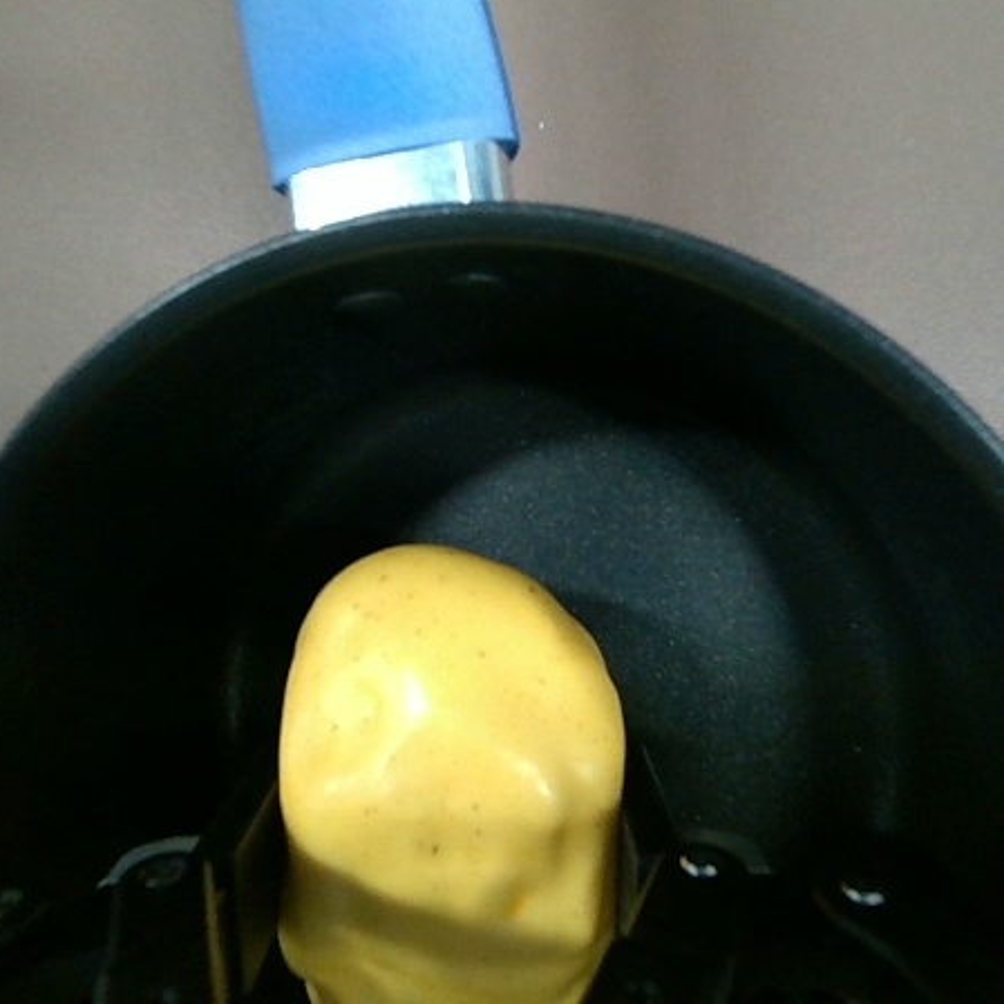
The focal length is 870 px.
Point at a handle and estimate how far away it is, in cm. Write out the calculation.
Pixel: (370, 43)
Edges: (250, 84), (497, 43)
Size in pixels = sqrt((497 - 250)^2 + (84 - 43)^2) = 250 px
True size ≈ 3.6 cm
Depth = focal length * true size / size in pixels = 870 * 3.6 / 250 = 12.5 cm
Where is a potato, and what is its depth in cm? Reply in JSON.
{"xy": [448, 761], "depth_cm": 12.0}
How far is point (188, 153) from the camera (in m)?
0.219
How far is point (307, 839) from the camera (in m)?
0.124
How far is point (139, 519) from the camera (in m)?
0.154
